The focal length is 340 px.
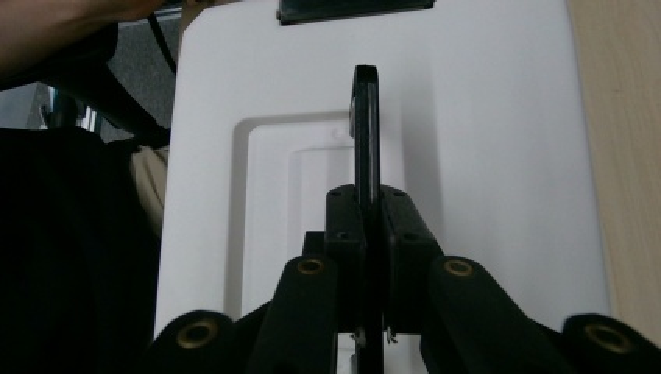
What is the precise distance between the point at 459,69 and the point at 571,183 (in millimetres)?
52

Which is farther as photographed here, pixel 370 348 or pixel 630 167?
pixel 630 167

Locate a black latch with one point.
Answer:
[354, 8]

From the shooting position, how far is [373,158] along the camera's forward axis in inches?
3.61

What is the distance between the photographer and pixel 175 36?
120.1 centimetres

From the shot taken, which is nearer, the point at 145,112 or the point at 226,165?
the point at 226,165

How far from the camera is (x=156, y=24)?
0.421 m

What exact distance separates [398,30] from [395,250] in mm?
95

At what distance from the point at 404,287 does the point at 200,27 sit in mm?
153

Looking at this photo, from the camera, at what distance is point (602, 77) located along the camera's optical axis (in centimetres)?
26.7

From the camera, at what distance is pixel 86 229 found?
35.2 cm

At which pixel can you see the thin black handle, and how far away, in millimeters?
(365,125), 93 millimeters

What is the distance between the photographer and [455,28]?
0.407 ft

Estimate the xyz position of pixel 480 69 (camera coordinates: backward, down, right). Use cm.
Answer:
(-11.8, -4.1, 5.3)

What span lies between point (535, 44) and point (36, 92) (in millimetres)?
1677

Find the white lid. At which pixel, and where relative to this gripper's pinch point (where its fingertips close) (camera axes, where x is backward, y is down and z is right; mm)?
(484, 156), offset (0, -17, 42)

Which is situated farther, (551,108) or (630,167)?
(630,167)

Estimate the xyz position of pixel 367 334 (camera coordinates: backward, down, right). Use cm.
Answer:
(-8.0, 3.5, 0.9)

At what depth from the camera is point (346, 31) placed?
137mm

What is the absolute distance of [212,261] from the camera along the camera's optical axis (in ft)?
0.437
